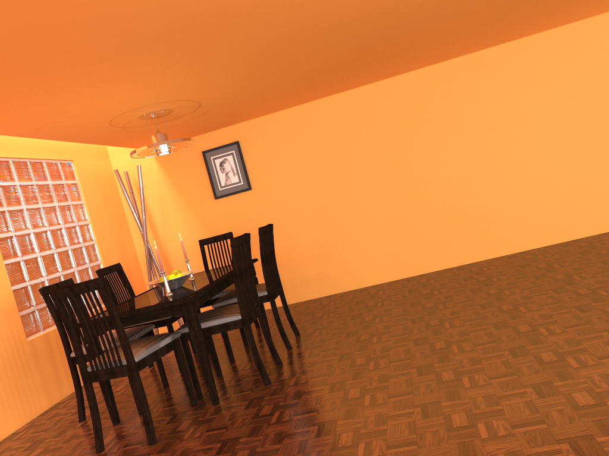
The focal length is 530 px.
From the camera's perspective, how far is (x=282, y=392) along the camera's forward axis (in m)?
2.63

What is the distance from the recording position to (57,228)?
4.04 meters

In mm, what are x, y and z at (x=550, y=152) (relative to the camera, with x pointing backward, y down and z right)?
(-4343, -624, 2025)

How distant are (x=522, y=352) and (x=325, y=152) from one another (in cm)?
274

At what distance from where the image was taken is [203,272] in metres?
3.85

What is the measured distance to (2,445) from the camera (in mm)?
2958

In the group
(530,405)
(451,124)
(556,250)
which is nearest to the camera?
(530,405)

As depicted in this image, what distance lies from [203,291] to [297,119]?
2344 millimetres

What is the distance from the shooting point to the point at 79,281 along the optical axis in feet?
13.5

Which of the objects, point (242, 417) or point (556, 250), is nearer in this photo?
point (242, 417)

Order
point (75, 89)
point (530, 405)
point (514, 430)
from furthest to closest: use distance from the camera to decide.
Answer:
point (75, 89), point (530, 405), point (514, 430)

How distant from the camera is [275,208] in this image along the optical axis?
4782mm

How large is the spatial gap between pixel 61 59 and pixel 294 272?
9.87ft

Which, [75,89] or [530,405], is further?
[75,89]

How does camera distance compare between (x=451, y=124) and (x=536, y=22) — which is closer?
(x=536, y=22)

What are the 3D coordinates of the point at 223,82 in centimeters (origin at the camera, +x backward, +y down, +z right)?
(-320, -89, -49)

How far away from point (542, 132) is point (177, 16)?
3348 millimetres

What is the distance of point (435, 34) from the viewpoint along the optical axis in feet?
11.2

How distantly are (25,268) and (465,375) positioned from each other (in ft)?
9.65

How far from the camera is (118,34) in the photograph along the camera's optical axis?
81.5 inches

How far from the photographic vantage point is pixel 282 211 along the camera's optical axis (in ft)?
15.7

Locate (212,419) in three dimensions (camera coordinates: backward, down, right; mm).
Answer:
(-2514, 914, -441)

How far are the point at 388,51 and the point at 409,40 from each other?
180 mm
